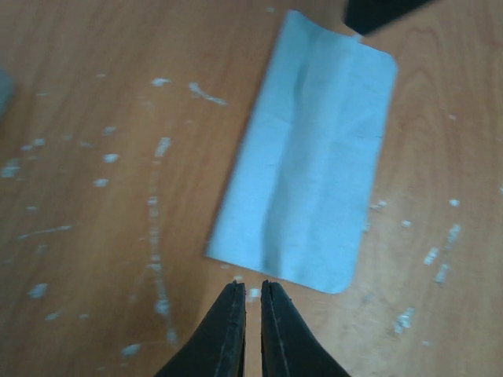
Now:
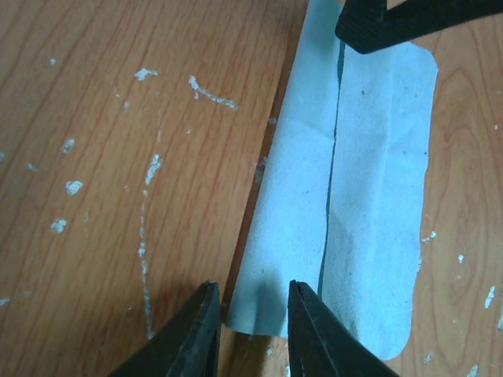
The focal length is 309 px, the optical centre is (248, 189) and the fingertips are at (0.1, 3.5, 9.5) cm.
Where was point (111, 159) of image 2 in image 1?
[135, 140]
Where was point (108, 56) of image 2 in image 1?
[136, 69]
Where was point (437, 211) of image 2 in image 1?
[387, 184]
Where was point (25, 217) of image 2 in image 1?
[79, 177]
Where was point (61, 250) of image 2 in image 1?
[100, 199]
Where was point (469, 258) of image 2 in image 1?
[414, 224]
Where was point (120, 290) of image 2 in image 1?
[136, 226]
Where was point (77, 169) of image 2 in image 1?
[113, 146]
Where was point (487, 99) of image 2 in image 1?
[445, 93]
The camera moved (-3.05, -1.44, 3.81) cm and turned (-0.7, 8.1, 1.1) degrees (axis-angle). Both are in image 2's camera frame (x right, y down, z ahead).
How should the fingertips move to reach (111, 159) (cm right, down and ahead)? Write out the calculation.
In image 1: (135, 140)
Lens distortion: small
Corrected for the turn = (135, 140) rotated by (0.7, -8.1, -1.1) degrees = (81, 136)
Disparity in x = 81 - 111 = -30 px
Pixels from centre = 81 - 248 = -167 px
Depth = (focal length × move right - pixels from centre × move ahead) / disparity = (309 × (-3.05) - (-167) × 3.81) / (-30) = (-942.45 - (-636.27)) / (-30) = -306.18 / (-30) = 10.2 cm
Right of the camera = (x - centre x) × depth / focal length = (111 - 248) × 10.2 / 309 = -4.5 cm
Down from the camera = (y - centre y) × depth / focal length = (159 - 189) × 10.2 / 309 = -1.0 cm
From the fingertips = (right, down, depth) - fingertips = (-4.5, -1.0, 10.2) - (0.1, 3.5, 9.5) = (-4.6, -4.5, 0.7) cm
Between the fingers? no
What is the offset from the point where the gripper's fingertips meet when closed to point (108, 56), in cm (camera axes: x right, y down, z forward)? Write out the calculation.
In image 1: (136, 69)
Lens distortion: small
Corrected for the turn = (136, 69) rotated by (0.7, -8.1, -1.1) degrees = (80, 59)
Disparity in x = 80 - 108 = -28 px
Pixels from centre = 80 - 248 = -168 px
Depth = (focal length × move right - pixels from centre × move ahead) / disparity = (309 × (-3.05) - (-168) × 3.81) / (-28) = (-942.45 - (-640.08)) / (-28) = -302.37 / (-28) = 10.8 cm
Right of the camera = (x - centre x) × depth / focal length = (108 - 248) × 10.8 / 309 = -4.9 cm
Down from the camera = (y - centre y) × depth / focal length = (56 - 189) × 10.8 / 309 = -4.6 cm
From the fingertips = (right, down, depth) - fingertips = (-4.9, -4.6, 10.8) - (0.1, 3.5, 9.5) = (-5.0, -8.1, 1.3) cm
Between the fingers? no
